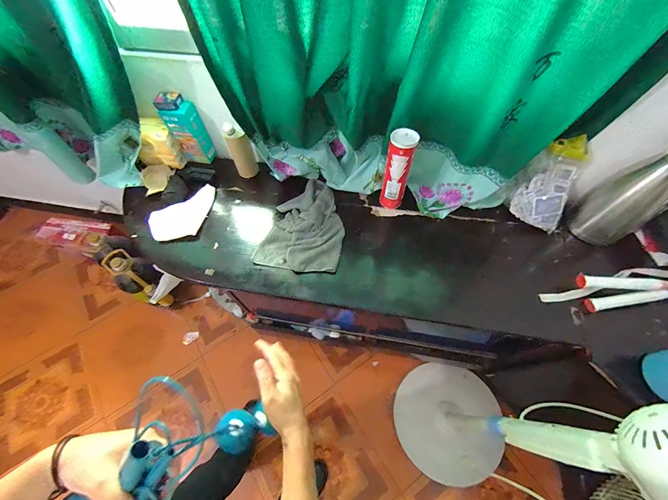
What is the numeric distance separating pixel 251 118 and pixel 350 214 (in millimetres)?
374

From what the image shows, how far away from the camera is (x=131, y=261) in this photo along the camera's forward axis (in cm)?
119.9

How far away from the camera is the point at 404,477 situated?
103.0 cm

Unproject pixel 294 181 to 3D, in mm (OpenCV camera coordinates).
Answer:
(-132, -228, 945)

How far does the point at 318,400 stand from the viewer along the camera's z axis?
1.157 metres

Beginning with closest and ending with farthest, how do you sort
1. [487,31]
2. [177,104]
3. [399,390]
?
1. [487,31]
2. [177,104]
3. [399,390]

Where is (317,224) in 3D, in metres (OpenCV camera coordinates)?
(-0.048, -0.072, 0.818)

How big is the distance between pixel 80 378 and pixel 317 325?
1.060 metres

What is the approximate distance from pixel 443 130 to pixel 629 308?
0.629 meters

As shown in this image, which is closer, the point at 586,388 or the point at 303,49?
the point at 303,49

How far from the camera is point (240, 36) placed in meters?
0.573

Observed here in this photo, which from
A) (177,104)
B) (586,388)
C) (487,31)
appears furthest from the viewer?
(177,104)

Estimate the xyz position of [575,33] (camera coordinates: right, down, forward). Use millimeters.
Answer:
(413, -371, 488)

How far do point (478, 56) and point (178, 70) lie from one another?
791mm

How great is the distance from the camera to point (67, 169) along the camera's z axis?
1.320 m

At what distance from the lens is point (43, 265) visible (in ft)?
4.943

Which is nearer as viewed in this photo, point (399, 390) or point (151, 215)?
point (151, 215)

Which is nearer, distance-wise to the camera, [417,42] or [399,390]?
[417,42]

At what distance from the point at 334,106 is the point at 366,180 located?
24.8 cm

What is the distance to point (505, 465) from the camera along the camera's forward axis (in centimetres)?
98.2

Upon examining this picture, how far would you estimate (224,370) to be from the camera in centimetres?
122.1

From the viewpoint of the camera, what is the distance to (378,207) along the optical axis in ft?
2.845

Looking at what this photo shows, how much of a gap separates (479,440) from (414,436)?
22.4 centimetres
